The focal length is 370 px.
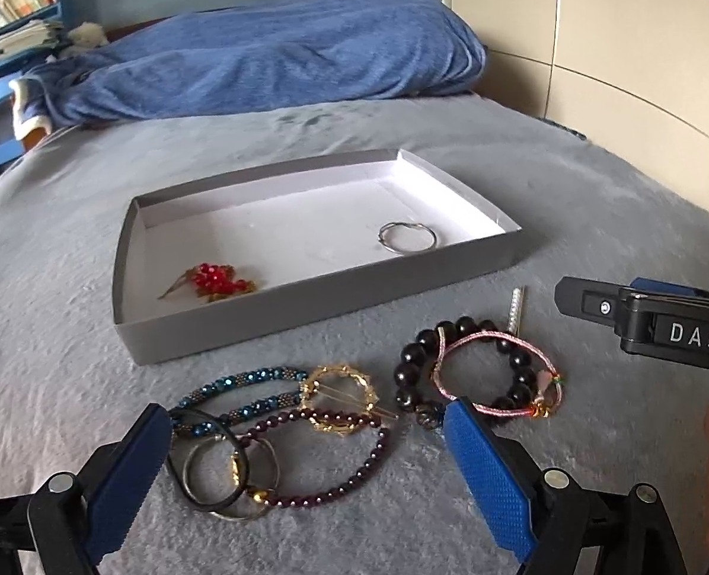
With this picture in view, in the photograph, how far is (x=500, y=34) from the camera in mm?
1363

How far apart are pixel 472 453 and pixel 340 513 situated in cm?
7.6

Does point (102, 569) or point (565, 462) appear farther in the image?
point (565, 462)

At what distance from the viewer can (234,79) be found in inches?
31.52

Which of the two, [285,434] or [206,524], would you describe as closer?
[206,524]

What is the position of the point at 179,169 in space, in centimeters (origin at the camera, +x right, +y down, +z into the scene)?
(-23.8, -16.8, 44.8)

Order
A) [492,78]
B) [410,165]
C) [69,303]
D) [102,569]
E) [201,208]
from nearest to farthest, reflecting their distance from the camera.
[102,569] → [69,303] → [201,208] → [410,165] → [492,78]

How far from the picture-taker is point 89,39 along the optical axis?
95.2cm

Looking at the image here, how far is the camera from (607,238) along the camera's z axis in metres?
0.350

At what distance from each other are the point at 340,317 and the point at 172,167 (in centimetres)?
38.3

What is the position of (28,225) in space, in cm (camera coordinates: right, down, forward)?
(-41.6, -9.0, 32.7)

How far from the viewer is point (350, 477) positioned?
0.486ft

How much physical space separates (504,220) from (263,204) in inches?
8.90

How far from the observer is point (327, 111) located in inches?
29.45

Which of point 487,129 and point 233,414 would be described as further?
point 487,129

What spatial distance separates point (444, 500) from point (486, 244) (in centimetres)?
17.7

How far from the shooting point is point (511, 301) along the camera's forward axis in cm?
25.4

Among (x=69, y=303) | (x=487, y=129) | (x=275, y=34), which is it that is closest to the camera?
(x=69, y=303)

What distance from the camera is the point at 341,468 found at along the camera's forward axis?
0.154 m

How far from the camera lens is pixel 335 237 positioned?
0.996 ft

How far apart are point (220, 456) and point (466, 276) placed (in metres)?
0.206

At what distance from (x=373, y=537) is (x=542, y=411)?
0.369 feet

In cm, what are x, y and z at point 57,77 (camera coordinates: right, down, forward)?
(-79.9, -61.7, 63.8)
